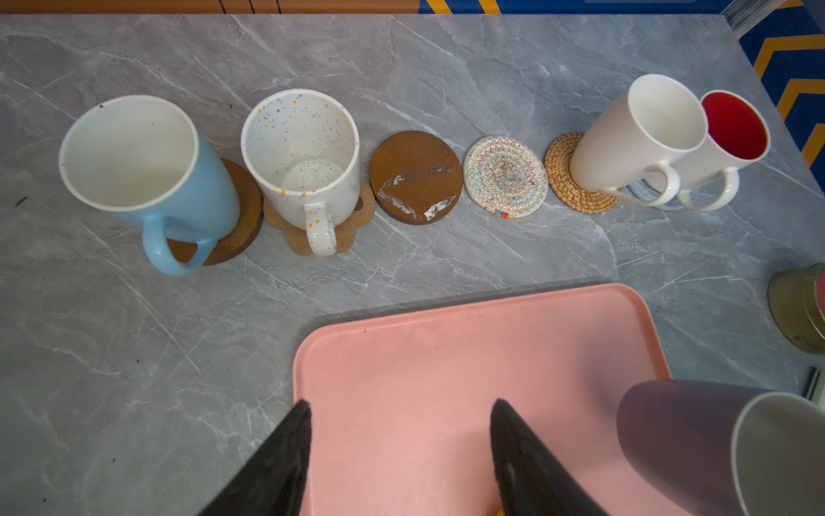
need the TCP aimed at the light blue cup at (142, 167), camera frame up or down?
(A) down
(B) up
(B) up
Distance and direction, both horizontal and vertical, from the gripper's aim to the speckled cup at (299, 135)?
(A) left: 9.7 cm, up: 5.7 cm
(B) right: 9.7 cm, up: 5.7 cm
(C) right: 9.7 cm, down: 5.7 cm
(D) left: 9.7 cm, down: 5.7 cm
(A) left: 9.7 cm, up: 5.7 cm
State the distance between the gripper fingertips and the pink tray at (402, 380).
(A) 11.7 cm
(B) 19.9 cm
(B) 19.9 cm
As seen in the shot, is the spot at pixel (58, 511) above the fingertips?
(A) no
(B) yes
(A) no
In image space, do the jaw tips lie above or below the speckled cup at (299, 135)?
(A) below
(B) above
(A) below
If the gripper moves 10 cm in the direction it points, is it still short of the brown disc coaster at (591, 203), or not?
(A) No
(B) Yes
(B) Yes
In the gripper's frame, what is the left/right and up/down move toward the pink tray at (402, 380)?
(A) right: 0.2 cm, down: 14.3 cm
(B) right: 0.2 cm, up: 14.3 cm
(A) right: 0.2 cm, down: 14.3 cm
